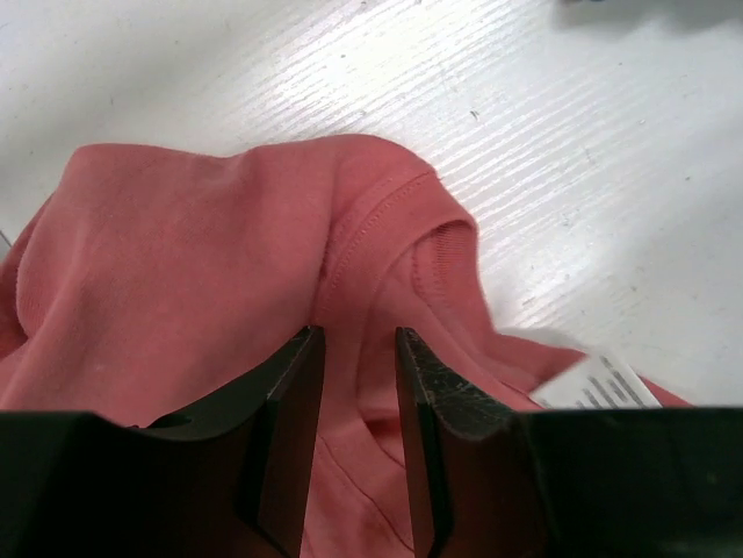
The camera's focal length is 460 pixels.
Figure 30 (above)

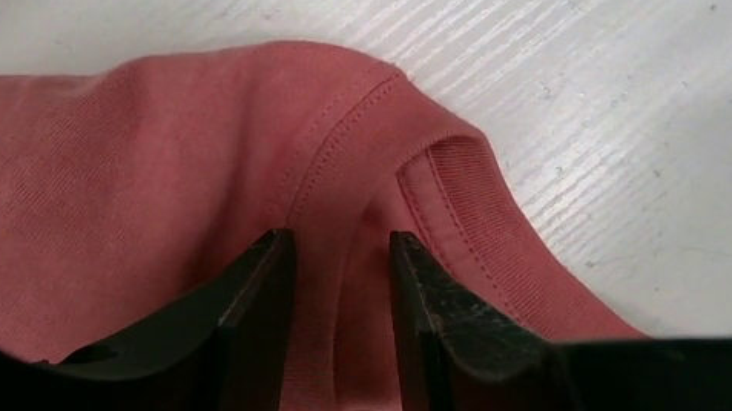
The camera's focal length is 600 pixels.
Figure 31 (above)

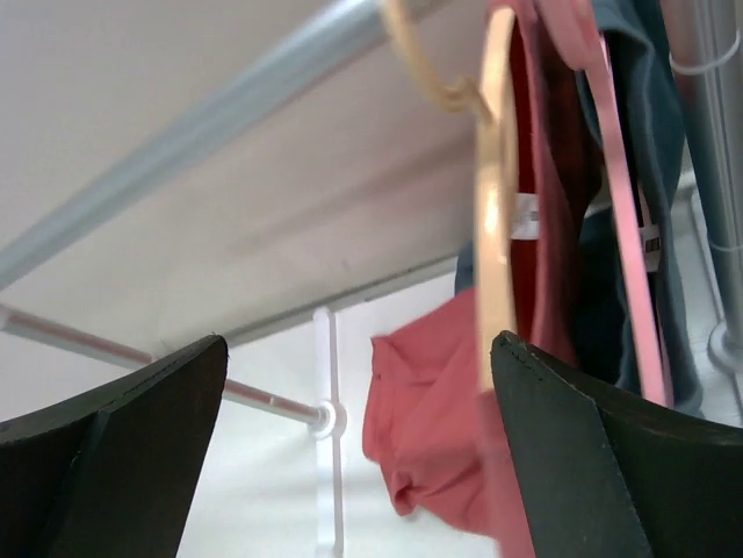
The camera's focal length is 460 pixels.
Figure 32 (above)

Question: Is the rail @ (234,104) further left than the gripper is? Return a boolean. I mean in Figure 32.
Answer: true

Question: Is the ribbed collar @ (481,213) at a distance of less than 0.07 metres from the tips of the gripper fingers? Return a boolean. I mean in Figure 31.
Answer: true

